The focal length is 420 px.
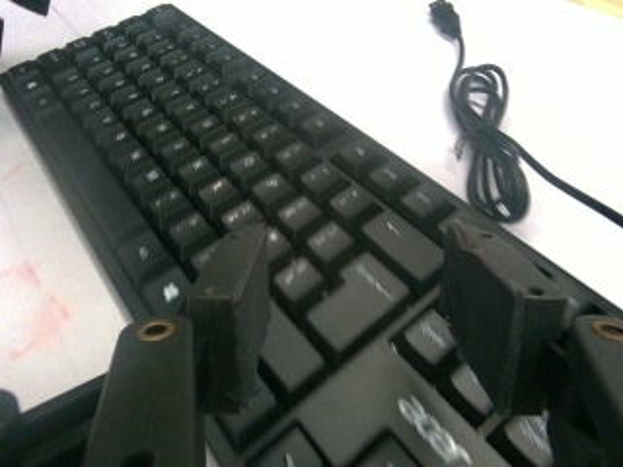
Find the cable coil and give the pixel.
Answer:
(487, 146)

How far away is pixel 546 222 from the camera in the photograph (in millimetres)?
184

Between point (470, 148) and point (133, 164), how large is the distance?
0.546 ft

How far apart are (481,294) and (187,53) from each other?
0.800 ft

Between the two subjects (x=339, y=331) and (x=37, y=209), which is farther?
(x=37, y=209)

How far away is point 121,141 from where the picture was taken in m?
0.211

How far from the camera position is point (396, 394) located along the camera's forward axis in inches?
5.03

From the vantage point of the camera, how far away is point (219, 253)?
0.088 metres

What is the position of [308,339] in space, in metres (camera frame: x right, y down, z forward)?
(-0.001, 0.036, 0.143)

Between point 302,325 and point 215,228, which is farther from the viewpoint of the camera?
point 215,228

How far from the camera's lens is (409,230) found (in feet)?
0.522

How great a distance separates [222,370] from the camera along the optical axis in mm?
75

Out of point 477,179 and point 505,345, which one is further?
point 477,179

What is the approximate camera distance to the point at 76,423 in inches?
2.50

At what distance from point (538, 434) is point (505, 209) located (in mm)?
98

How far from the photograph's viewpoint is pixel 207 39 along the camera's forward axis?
26.5cm

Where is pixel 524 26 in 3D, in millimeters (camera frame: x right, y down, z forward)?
(150, -146, 292)

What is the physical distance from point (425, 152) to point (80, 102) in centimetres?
19.0
